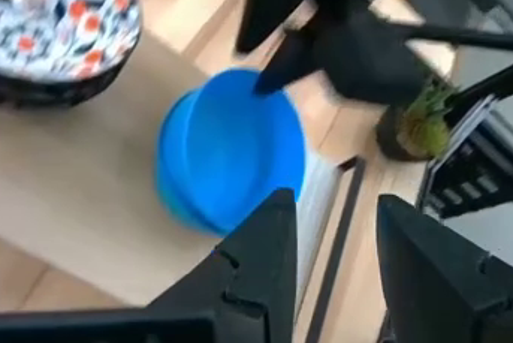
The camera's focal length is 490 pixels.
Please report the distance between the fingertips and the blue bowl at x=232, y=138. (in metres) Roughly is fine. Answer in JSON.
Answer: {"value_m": 0.28}
